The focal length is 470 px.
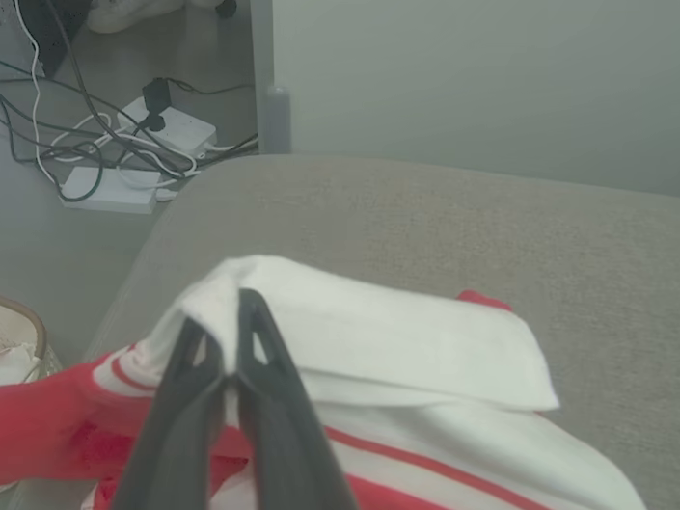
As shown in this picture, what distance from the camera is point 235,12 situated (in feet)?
4.63

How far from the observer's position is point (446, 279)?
332mm

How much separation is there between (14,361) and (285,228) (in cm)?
47.2

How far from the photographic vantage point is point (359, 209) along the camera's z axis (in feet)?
1.25

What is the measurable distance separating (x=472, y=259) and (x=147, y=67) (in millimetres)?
1191

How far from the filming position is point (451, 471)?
12.4cm

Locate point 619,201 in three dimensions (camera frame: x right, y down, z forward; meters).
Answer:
(0.205, -0.039, 0.398)

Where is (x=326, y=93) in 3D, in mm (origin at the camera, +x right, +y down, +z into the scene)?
(-21, -233, 705)

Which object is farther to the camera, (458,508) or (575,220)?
(575,220)

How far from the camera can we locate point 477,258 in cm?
34.6

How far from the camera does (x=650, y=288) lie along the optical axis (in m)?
0.34

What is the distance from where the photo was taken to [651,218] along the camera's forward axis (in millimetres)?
386

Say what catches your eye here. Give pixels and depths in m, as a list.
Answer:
- garment [394,363]: 0.128 m

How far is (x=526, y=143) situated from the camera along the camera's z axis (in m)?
0.71

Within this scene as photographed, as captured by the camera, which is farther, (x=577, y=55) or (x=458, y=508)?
(x=577, y=55)

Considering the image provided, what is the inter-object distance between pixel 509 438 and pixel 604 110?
2.103 feet

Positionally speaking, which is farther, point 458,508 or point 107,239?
point 107,239
